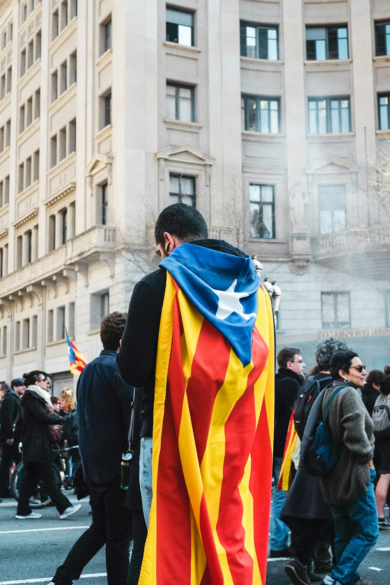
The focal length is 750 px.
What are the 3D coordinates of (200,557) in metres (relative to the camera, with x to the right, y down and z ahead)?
(0.02, 0.99, 2.81)

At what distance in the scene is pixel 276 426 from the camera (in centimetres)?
785

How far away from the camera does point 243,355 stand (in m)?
3.01

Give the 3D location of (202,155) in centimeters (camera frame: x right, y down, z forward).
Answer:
(26, -488, 2686)

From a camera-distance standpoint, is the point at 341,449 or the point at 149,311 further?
the point at 341,449

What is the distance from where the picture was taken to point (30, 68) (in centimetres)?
3559

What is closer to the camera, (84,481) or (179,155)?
(84,481)

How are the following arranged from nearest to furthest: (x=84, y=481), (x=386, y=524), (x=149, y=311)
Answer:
(x=149, y=311)
(x=84, y=481)
(x=386, y=524)

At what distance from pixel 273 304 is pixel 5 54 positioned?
28.5 metres

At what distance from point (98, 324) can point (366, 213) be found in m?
10.5

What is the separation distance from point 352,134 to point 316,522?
23.9 m

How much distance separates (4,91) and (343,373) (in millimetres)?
37935

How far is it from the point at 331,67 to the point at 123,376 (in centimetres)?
2742

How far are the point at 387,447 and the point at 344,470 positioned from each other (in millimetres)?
4117

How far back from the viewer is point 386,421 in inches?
362

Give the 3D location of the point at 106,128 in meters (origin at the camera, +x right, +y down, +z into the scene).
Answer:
(-3.16, -5.87, 26.97)

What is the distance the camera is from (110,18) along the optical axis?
2783 cm

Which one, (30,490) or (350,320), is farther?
(350,320)

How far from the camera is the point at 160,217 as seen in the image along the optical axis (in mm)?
3316

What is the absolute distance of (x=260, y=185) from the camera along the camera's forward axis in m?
28.0

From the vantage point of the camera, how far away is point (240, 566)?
2.85m

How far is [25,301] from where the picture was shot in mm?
34531

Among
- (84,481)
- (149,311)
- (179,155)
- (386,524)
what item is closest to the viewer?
(149,311)
